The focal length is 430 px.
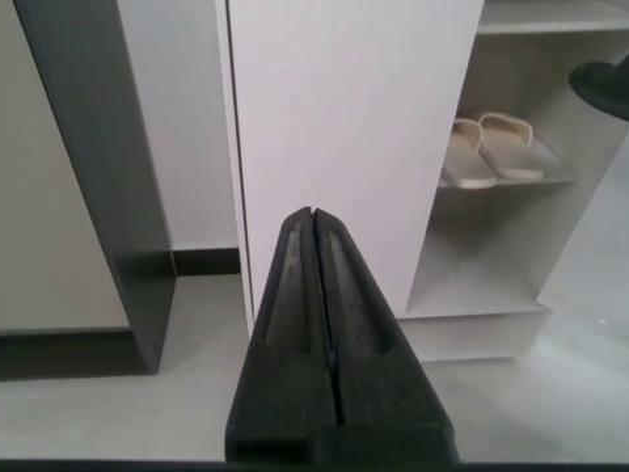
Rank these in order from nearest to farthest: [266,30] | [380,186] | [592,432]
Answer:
1. [266,30]
2. [380,186]
3. [592,432]

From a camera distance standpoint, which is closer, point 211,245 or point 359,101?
point 359,101

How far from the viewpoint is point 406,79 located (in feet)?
1.414

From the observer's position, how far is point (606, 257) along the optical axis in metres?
0.592

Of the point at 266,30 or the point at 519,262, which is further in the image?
the point at 519,262

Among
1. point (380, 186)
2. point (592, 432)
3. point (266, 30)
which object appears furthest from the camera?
point (592, 432)

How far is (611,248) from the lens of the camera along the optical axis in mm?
584

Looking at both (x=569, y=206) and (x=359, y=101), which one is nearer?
(x=359, y=101)

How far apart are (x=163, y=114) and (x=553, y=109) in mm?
600

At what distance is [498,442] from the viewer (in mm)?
662

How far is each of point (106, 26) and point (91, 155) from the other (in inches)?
7.27

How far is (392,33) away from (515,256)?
1.625 feet

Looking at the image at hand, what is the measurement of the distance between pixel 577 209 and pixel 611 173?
6.6 centimetres

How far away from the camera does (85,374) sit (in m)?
0.686

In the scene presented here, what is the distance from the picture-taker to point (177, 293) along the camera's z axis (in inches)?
33.90

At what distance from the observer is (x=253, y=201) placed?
50.5 cm

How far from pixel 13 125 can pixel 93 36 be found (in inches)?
6.26

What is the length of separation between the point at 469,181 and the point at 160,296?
1.806 ft

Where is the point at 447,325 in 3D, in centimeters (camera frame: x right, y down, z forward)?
(22.0, 15.0, 73.0)

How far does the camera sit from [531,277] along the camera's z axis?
0.703 m

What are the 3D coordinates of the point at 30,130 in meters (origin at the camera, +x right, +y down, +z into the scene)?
(-0.297, -0.111, 0.421)

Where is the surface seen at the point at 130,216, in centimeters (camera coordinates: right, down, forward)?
(-27.6, -2.8, 61.8)

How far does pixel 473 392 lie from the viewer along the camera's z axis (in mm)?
718
